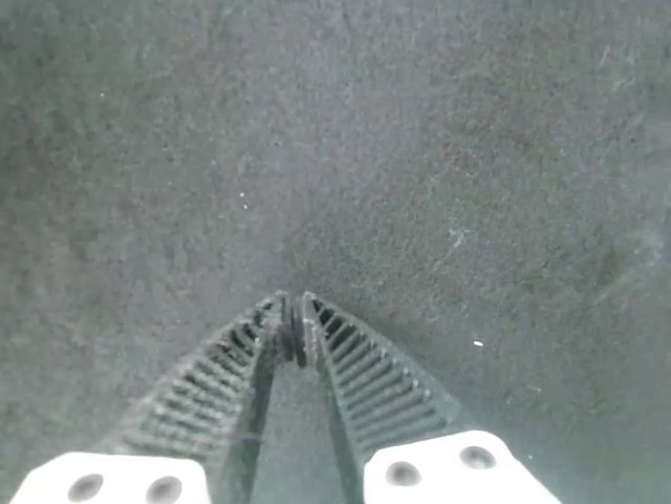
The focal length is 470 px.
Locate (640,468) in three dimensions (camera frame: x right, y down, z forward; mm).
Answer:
(95, 69, 145)

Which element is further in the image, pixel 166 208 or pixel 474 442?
pixel 166 208

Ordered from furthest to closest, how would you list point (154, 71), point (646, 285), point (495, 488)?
point (646, 285), point (154, 71), point (495, 488)

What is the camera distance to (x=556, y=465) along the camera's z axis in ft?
0.465

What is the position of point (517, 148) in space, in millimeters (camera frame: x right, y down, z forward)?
(51, -26, 130)

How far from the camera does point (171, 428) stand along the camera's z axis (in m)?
0.082

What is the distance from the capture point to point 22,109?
0.116 metres

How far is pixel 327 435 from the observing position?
0.134m

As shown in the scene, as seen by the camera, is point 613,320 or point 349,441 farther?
point 613,320

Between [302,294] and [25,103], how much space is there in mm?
83

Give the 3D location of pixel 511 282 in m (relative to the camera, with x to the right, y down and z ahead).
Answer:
(0.051, 0.011, 0.134)

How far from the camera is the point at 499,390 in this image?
137mm

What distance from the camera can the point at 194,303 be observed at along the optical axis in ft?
0.412

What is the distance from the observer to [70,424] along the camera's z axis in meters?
0.126

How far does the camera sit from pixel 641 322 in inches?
5.50

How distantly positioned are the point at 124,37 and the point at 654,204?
5.87 inches

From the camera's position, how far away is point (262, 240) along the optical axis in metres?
0.126

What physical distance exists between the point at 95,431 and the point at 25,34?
10.1 cm

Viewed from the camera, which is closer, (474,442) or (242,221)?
(474,442)

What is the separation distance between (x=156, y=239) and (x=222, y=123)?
3.4cm

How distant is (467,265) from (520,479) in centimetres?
6.7

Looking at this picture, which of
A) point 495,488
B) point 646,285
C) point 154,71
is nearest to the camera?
point 495,488
